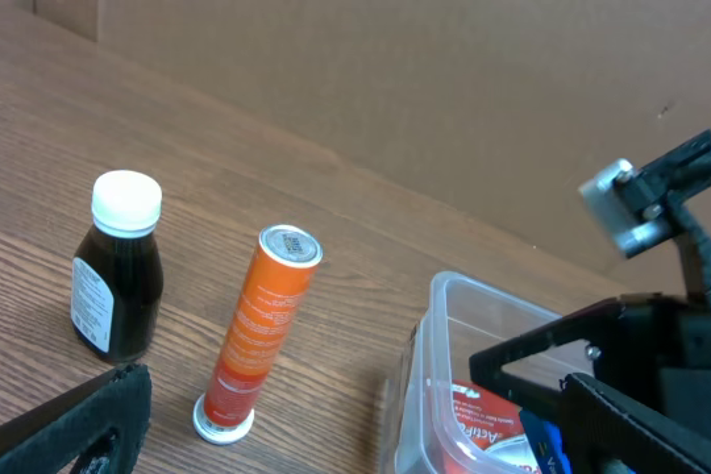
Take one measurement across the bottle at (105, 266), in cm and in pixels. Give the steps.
True size ≈ 4.3 cm
Edge pixels: (73, 266), (159, 266)
Apparent size = 159 − 73 = 86 px
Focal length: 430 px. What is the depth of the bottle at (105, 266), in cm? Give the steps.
Distance = focal length × true size / apparent size = 430 × 4.3 / 86 = 21.5 cm
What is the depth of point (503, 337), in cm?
28.8
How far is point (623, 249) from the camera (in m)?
0.185
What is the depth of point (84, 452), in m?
0.076
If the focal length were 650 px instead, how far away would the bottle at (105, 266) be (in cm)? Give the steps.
Distance = focal length × true size / apparent size = 650 × 4.3 / 86 = 32.5 cm
